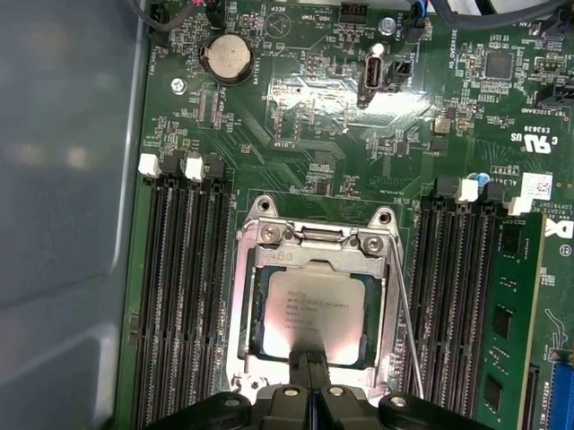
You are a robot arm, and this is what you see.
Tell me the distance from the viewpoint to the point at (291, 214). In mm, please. It's roughly 166 mm from the lens.
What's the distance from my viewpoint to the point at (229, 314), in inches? Roughly 6.5 in.
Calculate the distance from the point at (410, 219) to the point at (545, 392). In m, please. Around 0.099 m, point to point.
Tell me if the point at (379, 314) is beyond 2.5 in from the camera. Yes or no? yes
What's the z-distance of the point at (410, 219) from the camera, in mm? It's 162 mm away.
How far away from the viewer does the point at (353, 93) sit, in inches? I'd estimate 6.4 in.
